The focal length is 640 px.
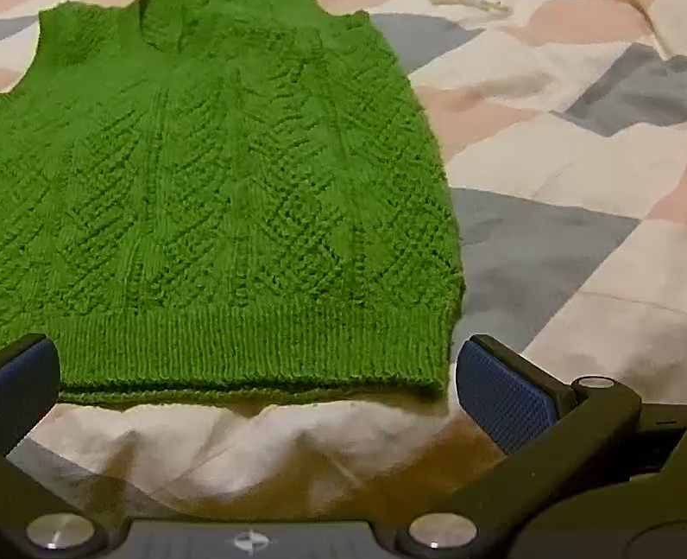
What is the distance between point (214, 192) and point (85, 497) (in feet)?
0.68

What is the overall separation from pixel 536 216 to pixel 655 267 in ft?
0.25

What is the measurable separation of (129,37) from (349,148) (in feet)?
1.14

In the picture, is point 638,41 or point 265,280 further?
point 638,41

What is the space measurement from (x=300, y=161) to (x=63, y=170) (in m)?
0.17

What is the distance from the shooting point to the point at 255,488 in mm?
297

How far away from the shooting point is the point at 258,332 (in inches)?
12.95

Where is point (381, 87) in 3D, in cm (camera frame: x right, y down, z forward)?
(2.9, -14.0, 46.3)

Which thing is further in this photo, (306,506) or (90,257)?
(90,257)

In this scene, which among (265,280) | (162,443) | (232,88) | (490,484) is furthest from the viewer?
(232,88)

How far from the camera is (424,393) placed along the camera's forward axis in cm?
30.6

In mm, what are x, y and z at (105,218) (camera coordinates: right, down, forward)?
(-153, -38, 399)

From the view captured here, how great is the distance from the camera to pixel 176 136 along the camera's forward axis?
458 mm

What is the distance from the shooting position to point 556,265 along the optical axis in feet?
1.13

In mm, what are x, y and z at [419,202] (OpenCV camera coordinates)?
(45, -45, 381)

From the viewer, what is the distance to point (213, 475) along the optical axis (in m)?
0.30

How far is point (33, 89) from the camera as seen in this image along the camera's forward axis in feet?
1.86

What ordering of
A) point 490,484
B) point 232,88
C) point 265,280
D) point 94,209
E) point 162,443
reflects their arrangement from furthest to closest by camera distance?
point 232,88 > point 94,209 > point 265,280 > point 162,443 > point 490,484

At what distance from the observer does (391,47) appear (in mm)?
502

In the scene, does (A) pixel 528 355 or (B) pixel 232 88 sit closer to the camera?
(A) pixel 528 355

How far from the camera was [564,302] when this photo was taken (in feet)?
1.08

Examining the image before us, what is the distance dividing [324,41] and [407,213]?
19.9cm

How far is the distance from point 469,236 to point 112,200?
0.757 feet
